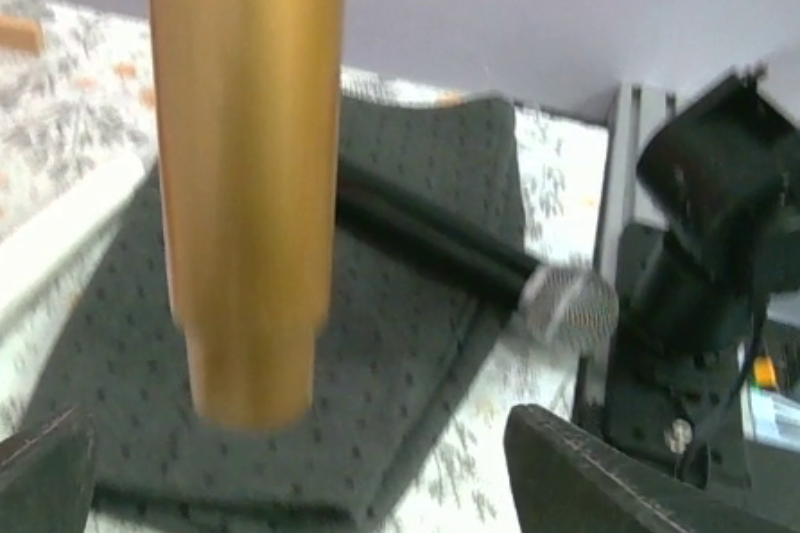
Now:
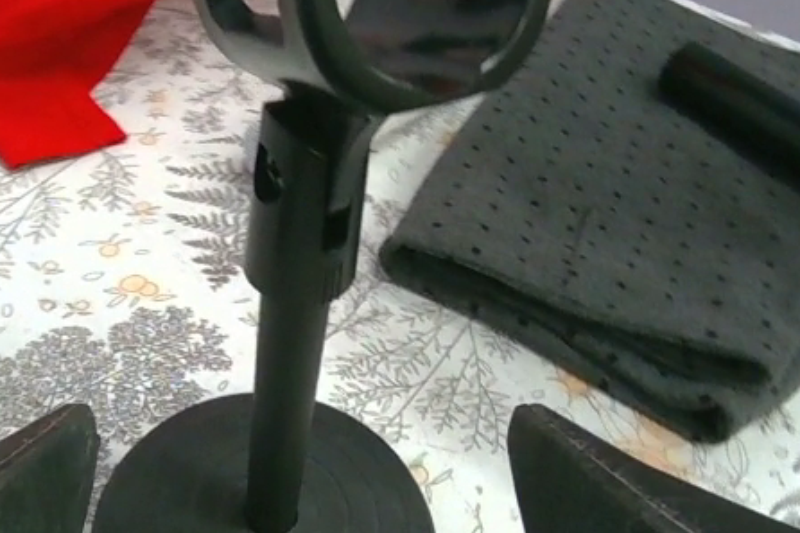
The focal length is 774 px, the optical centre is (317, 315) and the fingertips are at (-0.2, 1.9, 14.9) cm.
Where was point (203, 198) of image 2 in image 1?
out of view
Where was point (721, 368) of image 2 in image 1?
[315, 513]
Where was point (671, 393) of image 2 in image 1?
out of view
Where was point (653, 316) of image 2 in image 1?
[248, 480]
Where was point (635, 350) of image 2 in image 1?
[243, 512]
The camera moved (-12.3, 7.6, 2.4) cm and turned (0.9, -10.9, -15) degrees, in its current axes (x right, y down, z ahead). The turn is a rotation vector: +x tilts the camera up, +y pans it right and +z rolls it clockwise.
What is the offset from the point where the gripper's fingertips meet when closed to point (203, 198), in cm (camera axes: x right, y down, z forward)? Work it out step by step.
In image 1: out of view, so can't triangulate
Estimated depth: about 38.0 cm
Right of the camera = (x - centre x) * depth / focal length = (203 - 317) * 38.0 / 774 = -5.6 cm
Down from the camera = (y - centre y) * depth / focal length = (198 - 315) * 38.0 / 774 = -5.7 cm
From the fingertips = (right, down, depth) - fingertips = (-5.6, -5.7, 38.0) - (-0.2, 1.9, 14.9) = (-5.4, -7.6, 23.1) cm
Is that point where the fingertips would close? no
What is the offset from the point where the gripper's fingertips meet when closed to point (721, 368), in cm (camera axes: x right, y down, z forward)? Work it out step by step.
In image 1: (315, 513)
Lens distortion: small
Without the rotation = (315, 513) rotated by (-0.9, 10.9, 15) degrees = (408, 540)
Disparity in x = 408 - 721 = -313 px
Pixels from centre = 408 - 317 = 91 px
Depth = (focal length * move right - pixels from centre * move ahead) / disparity = (774 * (-12.3) - 91 * 2.4) / (-313) = (-9520.2 - 218.4) / (-313) = -9738.6 / (-313) = 31.1 cm
Right of the camera: about 16.4 cm
Down from the camera: about 2.2 cm
From the fingertips = (right, down, depth) - fingertips = (16.4, 2.2, 31.1) - (-0.2, 1.9, 14.9) = (16.6, 0.3, 16.2) cm
Is that point where the fingertips would close? no
